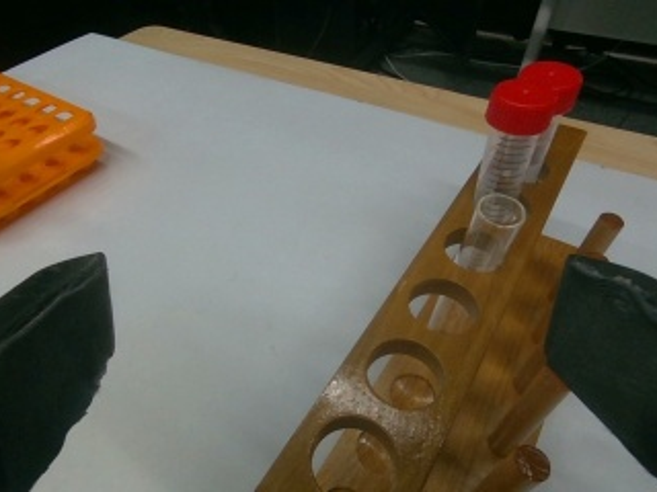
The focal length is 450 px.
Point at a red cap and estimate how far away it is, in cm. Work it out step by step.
Position in the image: (520, 109)
Opposite edges: (489, 99), (550, 117)
Span in the image = sqrt((550 - 489)**2 + (117 - 99)**2) = 64 px
Physical span ~ 2.0 cm
Depth = focal length * physical span / span in the image = 450 * 2.0 / 64 = 14.1 cm
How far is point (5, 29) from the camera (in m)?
0.968
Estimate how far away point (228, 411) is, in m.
0.215
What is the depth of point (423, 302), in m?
0.250
